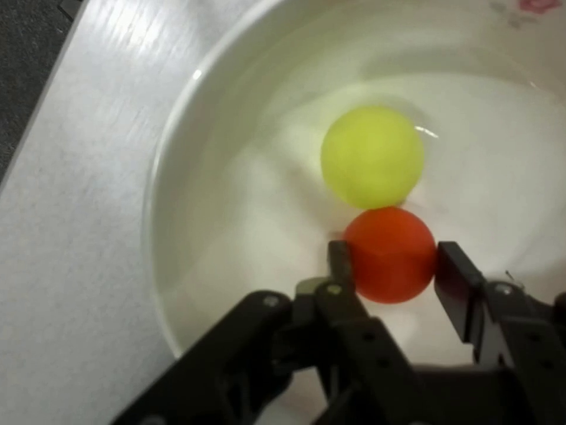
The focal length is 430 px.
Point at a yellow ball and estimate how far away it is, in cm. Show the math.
Pixel: (372, 148)
Endpoints: (321, 157), (423, 157)
Span in pixels = 423 - 321 = 102 px
Actual span ≈ 3.8 cm
Depth = focal length * actual span / span in pixels = 430 * 3.8 / 102 = 16.0 cm
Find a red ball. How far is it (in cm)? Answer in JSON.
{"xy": [388, 238], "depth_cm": 16.1}
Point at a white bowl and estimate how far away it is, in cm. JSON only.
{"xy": [537, 87], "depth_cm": 15.6}
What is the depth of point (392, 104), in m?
0.177
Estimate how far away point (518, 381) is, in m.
0.085
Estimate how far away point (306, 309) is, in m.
0.125
